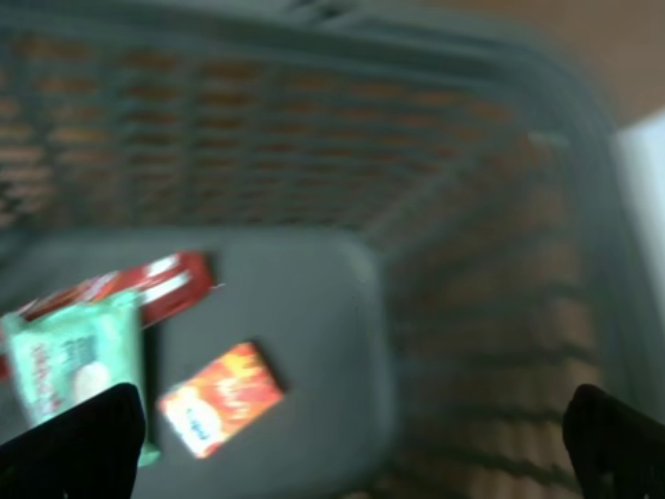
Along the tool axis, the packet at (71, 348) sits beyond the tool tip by 173 mm.
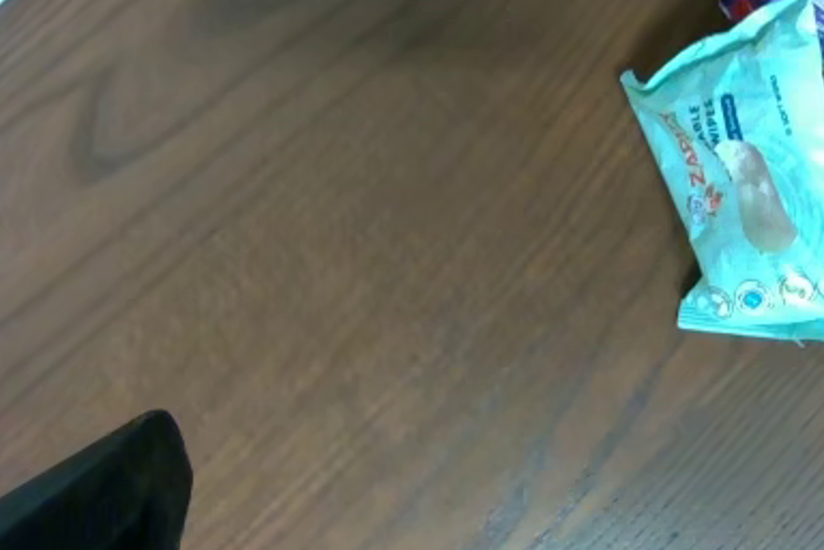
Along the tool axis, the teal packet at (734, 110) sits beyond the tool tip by 170 mm.
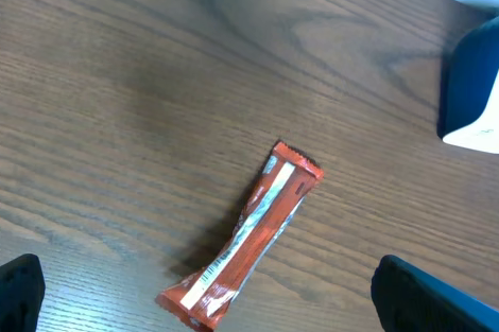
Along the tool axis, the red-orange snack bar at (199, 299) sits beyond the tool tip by 111 mm.
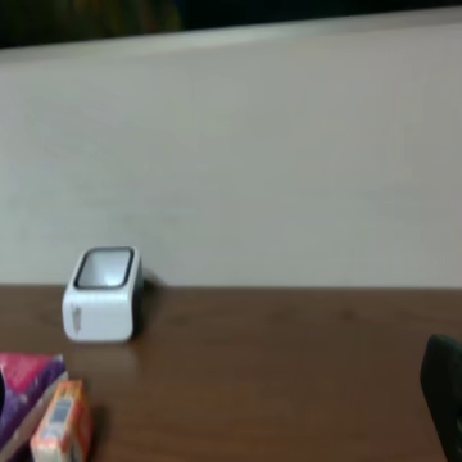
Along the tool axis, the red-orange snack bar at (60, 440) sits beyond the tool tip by 141 mm.
